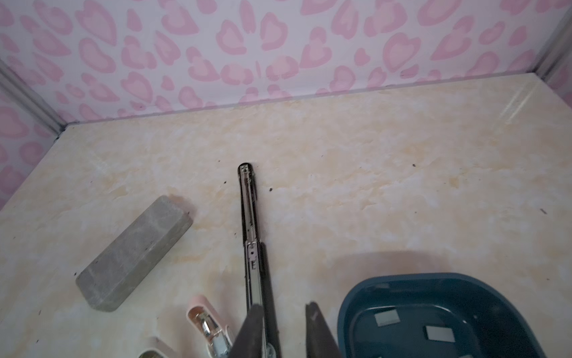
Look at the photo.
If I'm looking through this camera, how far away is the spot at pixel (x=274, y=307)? About 28.5 cm.
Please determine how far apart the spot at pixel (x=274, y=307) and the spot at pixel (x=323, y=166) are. About 23.0 cm.
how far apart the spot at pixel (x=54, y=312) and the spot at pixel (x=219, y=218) About 26.7 cm.
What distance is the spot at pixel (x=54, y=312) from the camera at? About 32.1 cm.
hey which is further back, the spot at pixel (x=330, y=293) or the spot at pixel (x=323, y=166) The spot at pixel (x=323, y=166).
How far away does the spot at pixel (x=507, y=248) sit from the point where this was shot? About 29.5 cm.
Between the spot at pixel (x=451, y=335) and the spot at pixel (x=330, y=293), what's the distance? About 13.3 cm.
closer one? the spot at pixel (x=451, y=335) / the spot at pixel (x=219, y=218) The spot at pixel (x=451, y=335).
